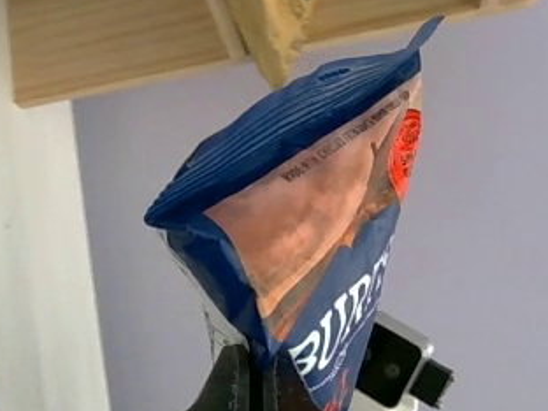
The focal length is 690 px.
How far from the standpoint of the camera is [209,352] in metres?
0.781

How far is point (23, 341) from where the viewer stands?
0.549 meters

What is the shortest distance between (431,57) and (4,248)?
521 mm

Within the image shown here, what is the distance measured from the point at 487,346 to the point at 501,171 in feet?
0.649

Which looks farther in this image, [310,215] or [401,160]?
[401,160]

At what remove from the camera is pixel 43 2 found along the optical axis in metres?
0.651

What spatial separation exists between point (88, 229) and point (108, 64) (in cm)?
25.9

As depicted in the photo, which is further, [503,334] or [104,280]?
[104,280]

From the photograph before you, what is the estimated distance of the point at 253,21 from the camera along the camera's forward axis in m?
0.509

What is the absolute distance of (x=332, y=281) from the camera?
0.151 m

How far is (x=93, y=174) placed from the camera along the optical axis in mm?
835

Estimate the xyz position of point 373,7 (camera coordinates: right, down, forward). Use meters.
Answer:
(0.084, -0.167, 0.604)

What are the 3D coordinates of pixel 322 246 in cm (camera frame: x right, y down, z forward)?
(1.0, 0.9, 14.7)

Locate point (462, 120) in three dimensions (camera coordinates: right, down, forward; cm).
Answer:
(21.5, -9.6, 79.6)

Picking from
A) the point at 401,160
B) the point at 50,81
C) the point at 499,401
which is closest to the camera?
the point at 401,160

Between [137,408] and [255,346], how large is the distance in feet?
2.278

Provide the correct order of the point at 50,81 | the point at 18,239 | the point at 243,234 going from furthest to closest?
the point at 50,81
the point at 18,239
the point at 243,234

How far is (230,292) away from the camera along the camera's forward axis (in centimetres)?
12.9

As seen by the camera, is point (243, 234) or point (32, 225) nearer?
point (243, 234)

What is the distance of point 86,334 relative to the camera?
26.90 inches

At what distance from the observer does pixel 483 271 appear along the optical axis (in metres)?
0.760

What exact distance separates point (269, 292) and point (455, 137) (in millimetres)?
698

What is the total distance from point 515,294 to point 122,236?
1.499 feet
